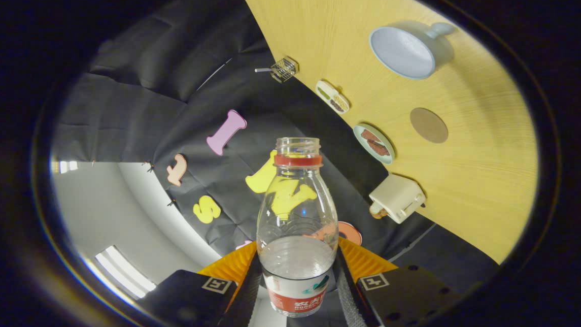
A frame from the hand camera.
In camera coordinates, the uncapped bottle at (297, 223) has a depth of 9.1 centimeters.
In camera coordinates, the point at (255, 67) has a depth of 83.4 centimeters.
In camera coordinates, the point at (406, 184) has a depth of 47.2 centimeters.
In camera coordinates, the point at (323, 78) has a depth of 53.0 centimeters.
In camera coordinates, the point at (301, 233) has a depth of 8.9 centimeters.
